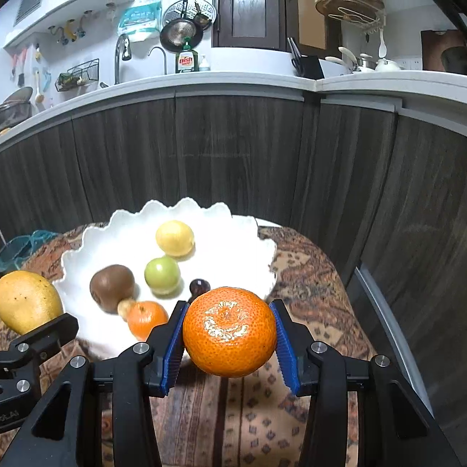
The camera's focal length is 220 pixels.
(1) Suppose a bug flipped the camera feed horizontally. Would the orange fruit at (230, 338) then show up to the right or left of the kiwi?
Solution: left
(2) Quick one: tapping the kiwi to move it nearer the orange fruit at (230, 338). left or right side, as seen in the image?
Solution: left
(3) Reading the photo as a north-up map, which of the lemon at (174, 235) or the orange fruit at (230, 338) would you reach first when walking in from its northern edge?
Solution: the lemon
(4) If an object at the centre and the green fruit at (162, 271) were listed from right to left, would the green fruit at (162, 271) be listed before or after the centre object?
Solution: after
